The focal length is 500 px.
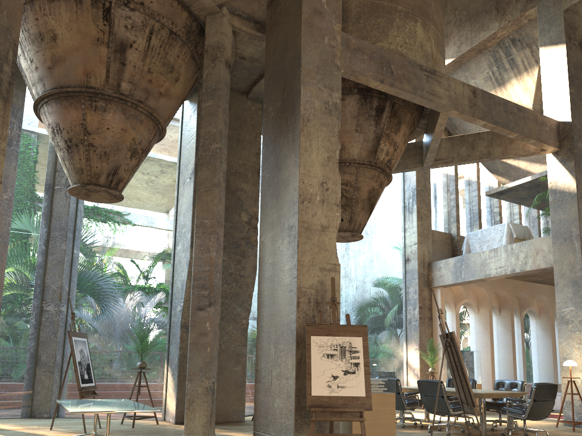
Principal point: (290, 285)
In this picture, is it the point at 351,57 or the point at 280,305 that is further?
the point at 351,57

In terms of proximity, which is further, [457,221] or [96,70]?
[457,221]

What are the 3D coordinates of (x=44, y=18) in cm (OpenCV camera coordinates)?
(-342, -370, 691)

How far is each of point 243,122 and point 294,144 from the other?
398cm

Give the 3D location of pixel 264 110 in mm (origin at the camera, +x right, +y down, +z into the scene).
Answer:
(-393, -2550, 7267)

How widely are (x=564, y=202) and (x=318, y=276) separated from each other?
23.1 ft

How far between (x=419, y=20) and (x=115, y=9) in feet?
17.3

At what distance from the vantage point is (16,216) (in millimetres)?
39024

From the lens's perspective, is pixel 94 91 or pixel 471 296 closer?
pixel 94 91

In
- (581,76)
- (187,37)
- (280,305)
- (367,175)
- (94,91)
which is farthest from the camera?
(581,76)

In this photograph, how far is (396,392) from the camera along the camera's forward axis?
9.05m

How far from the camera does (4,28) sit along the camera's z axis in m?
6.03

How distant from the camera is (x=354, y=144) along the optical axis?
9312 mm

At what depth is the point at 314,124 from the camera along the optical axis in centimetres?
635

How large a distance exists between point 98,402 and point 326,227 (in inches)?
146

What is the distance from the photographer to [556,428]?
373 inches

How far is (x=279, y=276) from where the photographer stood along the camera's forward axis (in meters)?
6.33

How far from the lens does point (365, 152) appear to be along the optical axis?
30.8 ft

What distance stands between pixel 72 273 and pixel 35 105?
29764mm

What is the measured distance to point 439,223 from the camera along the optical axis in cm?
6152

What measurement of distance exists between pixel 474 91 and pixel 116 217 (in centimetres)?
3922

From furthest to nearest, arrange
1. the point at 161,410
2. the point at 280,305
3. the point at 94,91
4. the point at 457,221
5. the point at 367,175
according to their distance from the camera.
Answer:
the point at 161,410, the point at 457,221, the point at 367,175, the point at 94,91, the point at 280,305

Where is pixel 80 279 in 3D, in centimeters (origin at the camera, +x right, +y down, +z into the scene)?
(-1606, -45, 3820)
